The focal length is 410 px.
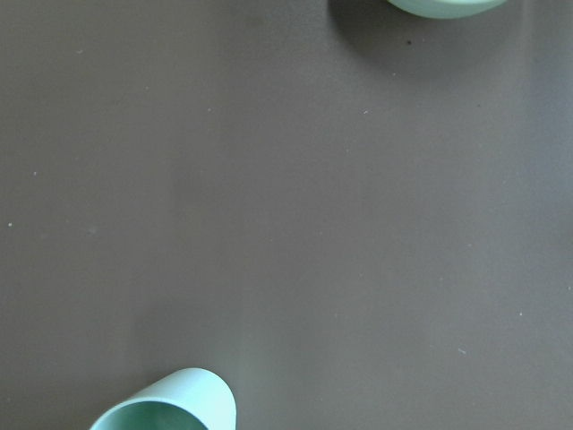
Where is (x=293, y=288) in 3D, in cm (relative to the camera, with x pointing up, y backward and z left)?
(-5.1, -28.4, -0.4)

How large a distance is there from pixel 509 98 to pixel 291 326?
0.218m

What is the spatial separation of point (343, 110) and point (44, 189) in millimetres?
218

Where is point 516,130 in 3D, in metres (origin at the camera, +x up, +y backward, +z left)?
(0.058, -0.285, -0.158)

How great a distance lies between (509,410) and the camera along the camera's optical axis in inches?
10.87

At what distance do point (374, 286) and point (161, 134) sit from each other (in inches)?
7.17

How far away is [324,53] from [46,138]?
0.207 m

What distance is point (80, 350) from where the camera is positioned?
0.286 metres

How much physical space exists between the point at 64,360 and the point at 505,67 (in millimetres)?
368

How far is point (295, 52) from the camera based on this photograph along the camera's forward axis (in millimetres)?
293

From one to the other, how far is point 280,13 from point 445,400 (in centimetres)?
29.0

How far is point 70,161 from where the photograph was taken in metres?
0.293

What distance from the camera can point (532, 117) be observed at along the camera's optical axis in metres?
0.285

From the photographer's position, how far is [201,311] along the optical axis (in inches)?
11.24

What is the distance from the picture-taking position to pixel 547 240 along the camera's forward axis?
0.281 metres

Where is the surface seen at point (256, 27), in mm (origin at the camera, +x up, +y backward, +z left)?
(133, -294, 22)

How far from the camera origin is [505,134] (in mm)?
285

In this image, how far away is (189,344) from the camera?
28.5 centimetres
